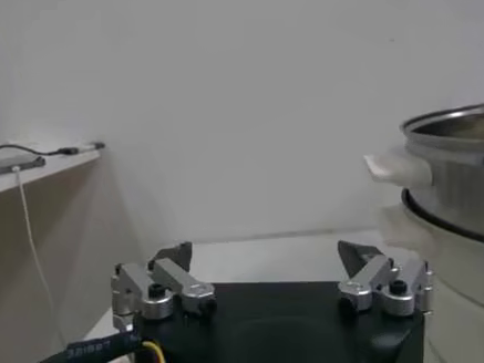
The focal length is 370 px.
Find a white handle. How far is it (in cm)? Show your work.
Pixel: (397, 168)
Opposite edges: (368, 171), (429, 167)
Apparent size = sqrt((429 - 368)**2 + (171 - 167)**2) = 61 px
Real size ~ 4.8 cm
Distance = focal length * real size / apparent size = 370 * 4.8 / 61 = 29.1 cm
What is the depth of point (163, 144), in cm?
70.4
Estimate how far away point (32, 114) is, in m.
0.736
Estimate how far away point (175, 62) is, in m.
0.669
